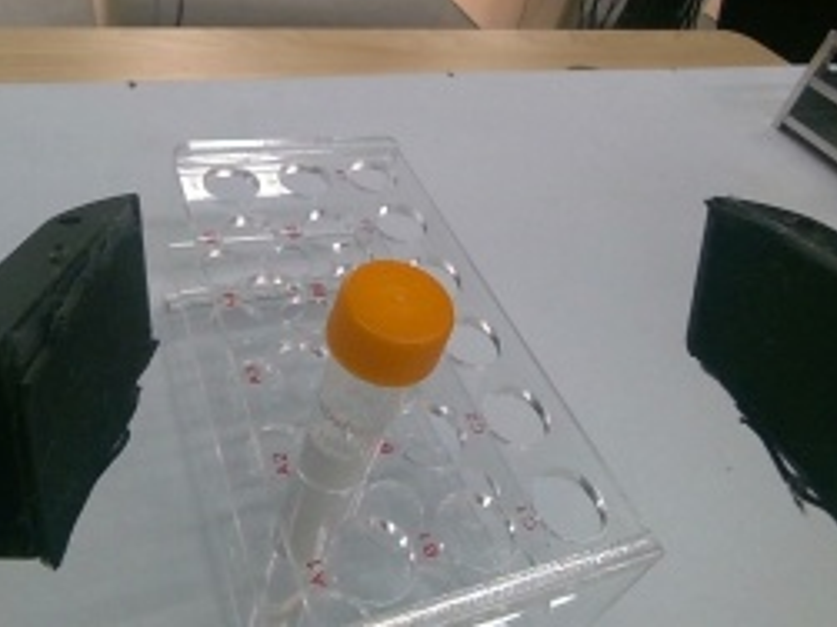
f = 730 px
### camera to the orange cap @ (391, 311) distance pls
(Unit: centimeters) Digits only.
12.3

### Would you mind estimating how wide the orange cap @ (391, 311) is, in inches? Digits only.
0.8

